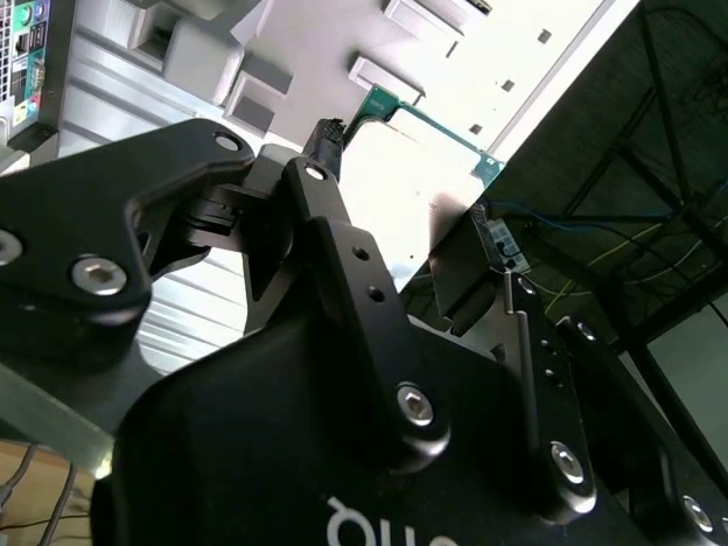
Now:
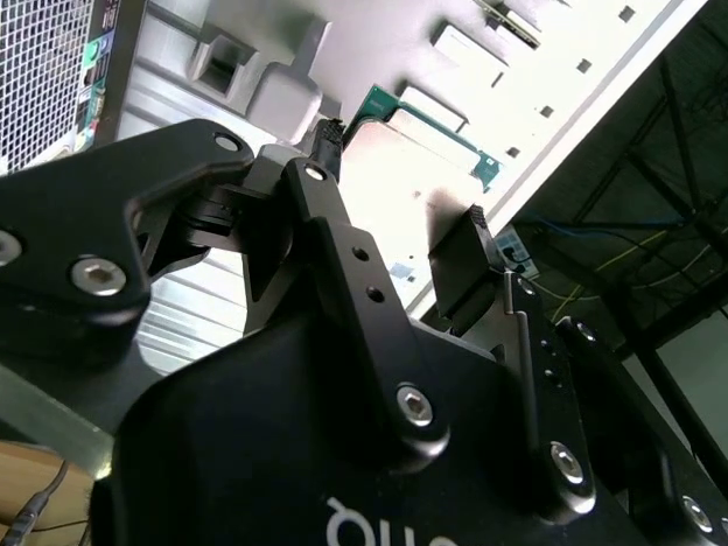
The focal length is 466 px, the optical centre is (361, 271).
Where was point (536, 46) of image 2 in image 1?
[487, 11]
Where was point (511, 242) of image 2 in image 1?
[502, 236]
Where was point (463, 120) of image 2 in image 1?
[419, 93]
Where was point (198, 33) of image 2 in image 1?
[140, 0]
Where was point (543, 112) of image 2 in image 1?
[504, 86]
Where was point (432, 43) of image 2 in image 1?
[382, 11]
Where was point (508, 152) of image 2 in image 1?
[470, 129]
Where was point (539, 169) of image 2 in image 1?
[503, 147]
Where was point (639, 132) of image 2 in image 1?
[629, 124]
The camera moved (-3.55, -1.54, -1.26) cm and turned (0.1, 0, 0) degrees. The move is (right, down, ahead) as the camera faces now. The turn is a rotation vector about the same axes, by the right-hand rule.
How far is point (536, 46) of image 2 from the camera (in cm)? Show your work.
Match in image 1: (487, 11)
Lens distortion: small
Corrected for the turn = (487, 11) rotated by (-0.1, 0, 0) degrees = (487, 12)
Disparity in x = 487 - 536 = -49 px
Pixels from centre = 487 - 361 = 126 px
Depth = (focal length * move right - pixels from centre * move ahead) / disparity = (466 * (-3.55) - 126 * (-1.26)) / (-49) = (-1654.3 - (-158.76)) / (-49) = -1495.54 / (-49) = 30.5 cm
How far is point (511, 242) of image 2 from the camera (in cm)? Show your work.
Match in image 1: (502, 236)
Lens distortion: small
Corrected for the turn = (502, 236) rotated by (-0.1, 0, 0) degrees = (502, 237)
Disparity in x = 502 - 511 = -9 px, too small to triangulate
Depth by eye ~ 142.7 cm
